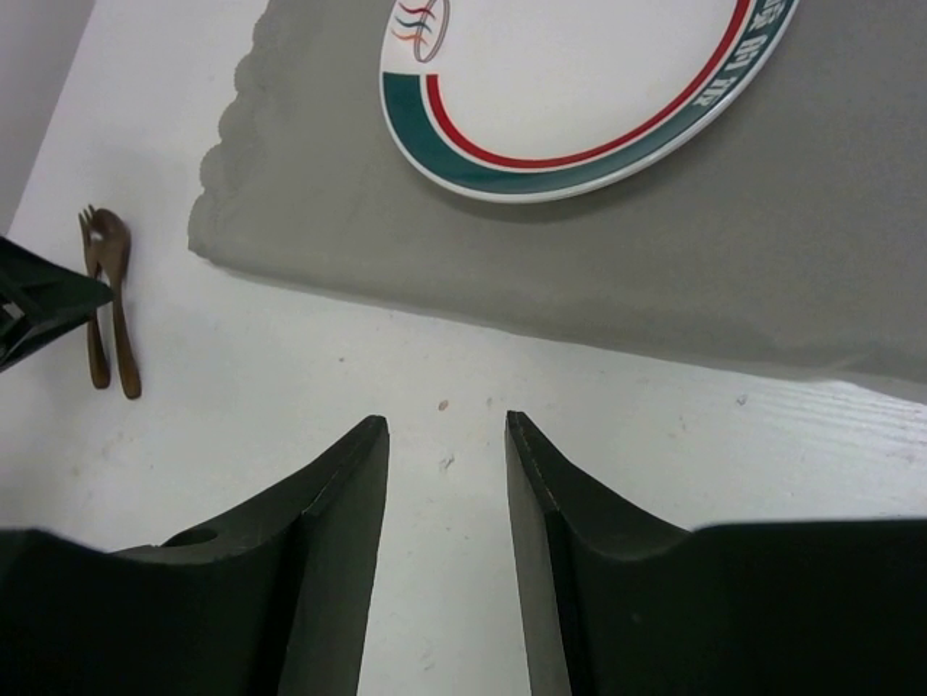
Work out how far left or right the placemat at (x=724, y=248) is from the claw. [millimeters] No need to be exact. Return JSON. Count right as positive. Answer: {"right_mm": 105}
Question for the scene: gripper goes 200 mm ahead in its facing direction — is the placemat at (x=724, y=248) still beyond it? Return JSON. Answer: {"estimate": false}
